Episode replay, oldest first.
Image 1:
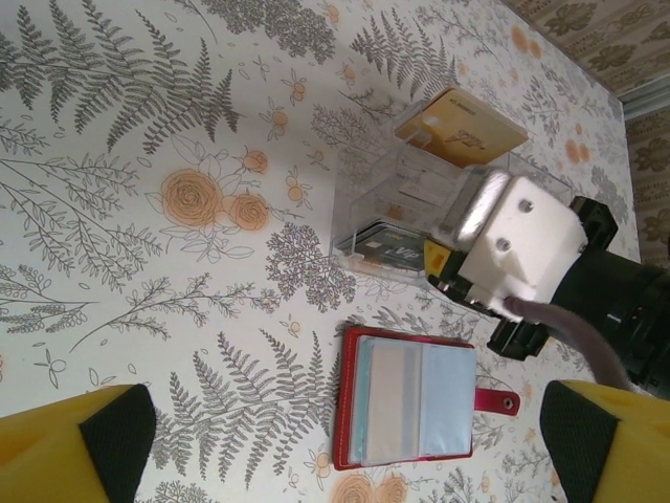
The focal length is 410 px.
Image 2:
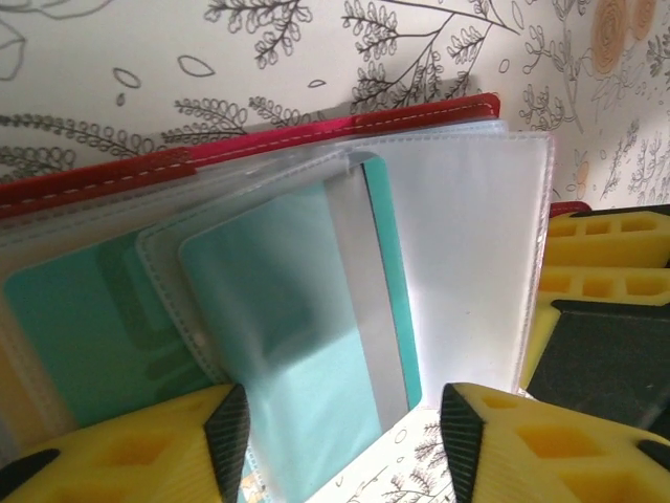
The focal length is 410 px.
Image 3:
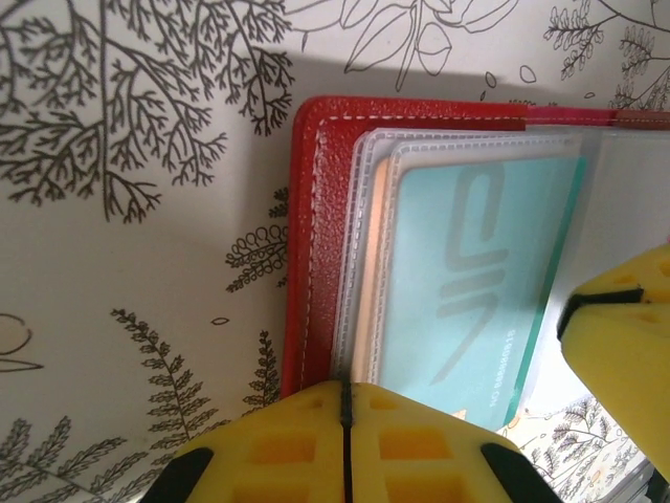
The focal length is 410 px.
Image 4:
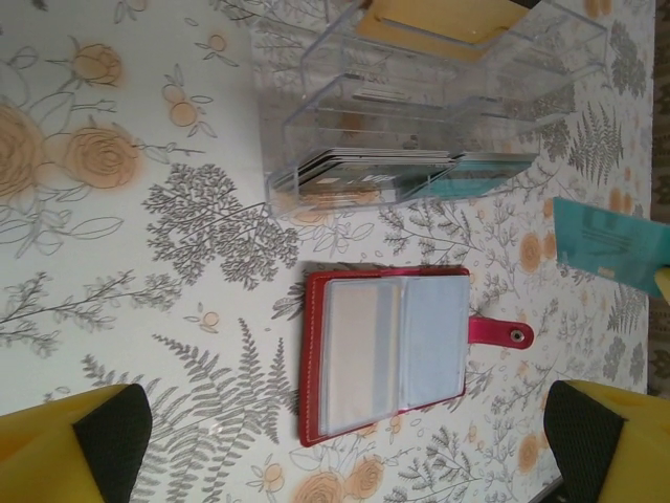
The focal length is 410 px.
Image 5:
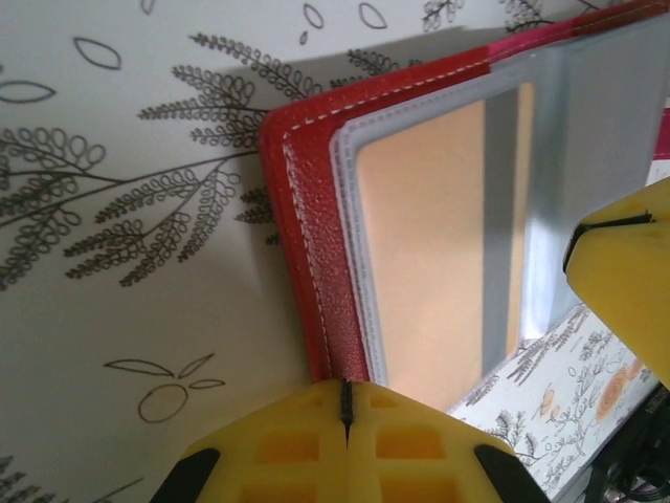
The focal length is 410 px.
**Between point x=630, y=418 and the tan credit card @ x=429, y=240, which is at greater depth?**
Point x=630, y=418

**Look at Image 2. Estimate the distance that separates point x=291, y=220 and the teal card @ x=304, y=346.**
3.0 cm

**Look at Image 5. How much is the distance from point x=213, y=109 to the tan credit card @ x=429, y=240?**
5.3 cm

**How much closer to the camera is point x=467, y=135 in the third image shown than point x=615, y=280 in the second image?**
3.8 cm

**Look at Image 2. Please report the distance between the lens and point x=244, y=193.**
8.3 cm

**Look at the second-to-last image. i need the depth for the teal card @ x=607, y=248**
19.3 cm

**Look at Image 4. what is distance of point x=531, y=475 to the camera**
41.3 cm

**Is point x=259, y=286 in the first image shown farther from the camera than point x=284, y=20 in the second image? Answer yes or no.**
Yes

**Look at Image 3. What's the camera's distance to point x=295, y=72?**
7.1 cm

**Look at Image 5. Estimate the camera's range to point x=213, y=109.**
6.4 cm

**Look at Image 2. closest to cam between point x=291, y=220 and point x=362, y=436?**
Point x=291, y=220

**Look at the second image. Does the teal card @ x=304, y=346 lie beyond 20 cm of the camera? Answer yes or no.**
No

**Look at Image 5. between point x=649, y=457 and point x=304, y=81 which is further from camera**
Point x=649, y=457

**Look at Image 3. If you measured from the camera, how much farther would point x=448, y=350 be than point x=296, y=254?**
2.6 cm

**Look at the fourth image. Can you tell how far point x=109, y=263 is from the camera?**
18.0 cm

